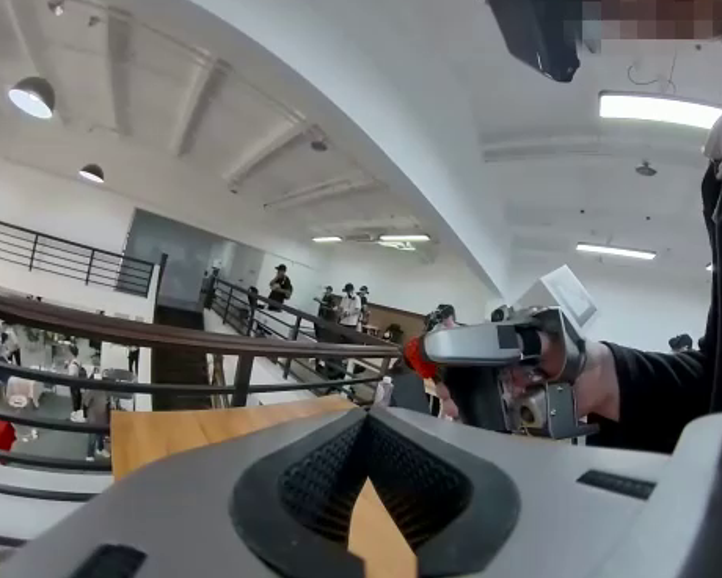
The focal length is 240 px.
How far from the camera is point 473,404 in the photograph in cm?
20.0

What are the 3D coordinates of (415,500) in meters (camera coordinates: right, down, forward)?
(0.020, 0.081, 0.071)

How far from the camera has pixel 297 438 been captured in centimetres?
7.8

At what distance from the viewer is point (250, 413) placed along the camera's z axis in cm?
70.3

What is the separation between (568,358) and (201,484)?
261 mm

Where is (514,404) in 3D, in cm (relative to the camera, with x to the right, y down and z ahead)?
(14.6, 11.0, 18.9)

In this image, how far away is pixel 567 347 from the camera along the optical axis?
16.7 cm

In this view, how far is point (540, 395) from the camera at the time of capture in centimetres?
17.5

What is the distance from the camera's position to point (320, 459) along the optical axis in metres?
0.075

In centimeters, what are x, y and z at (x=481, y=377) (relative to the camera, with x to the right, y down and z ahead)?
(11.0, 8.1, 19.5)

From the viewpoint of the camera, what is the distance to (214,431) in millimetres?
552

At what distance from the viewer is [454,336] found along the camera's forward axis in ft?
0.595

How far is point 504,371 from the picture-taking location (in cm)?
19.0
